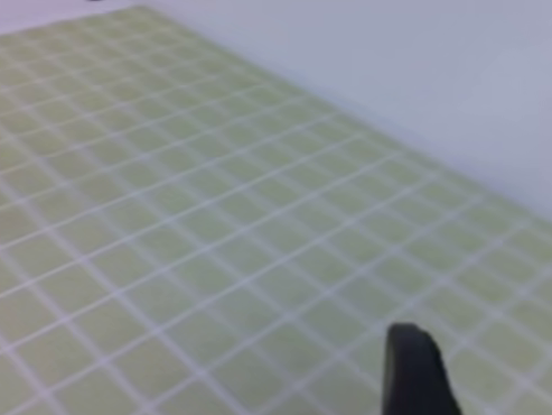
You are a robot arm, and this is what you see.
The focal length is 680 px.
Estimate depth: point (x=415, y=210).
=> Roughly 23.4 inches
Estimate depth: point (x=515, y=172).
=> Roughly 24.2 inches
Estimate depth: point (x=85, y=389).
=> Roughly 15.9 inches
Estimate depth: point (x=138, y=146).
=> Roughly 25.2 inches
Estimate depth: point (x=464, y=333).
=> Roughly 18.6 inches
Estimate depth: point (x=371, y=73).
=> Roughly 27.4 inches
